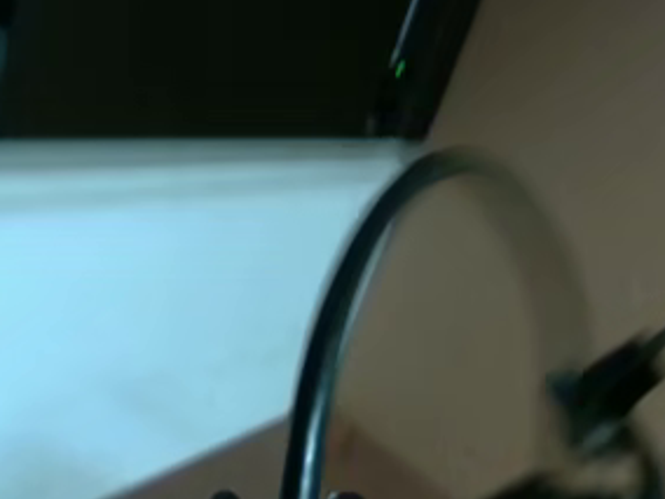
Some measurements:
From the viewpoint of this photo, pixel <29, 406> is 61 cm away.
By my estimate, pixel <343, 221> is 88 cm from the camera.
The camera's distance to pixel <340, 57> comes out to 94 cm.
The distance from the camera to pixel <471, 329> is 95 cm.
Of the pair pixel <19, 434> and pixel <200, 465>, the one farther out is pixel <200, 465>.
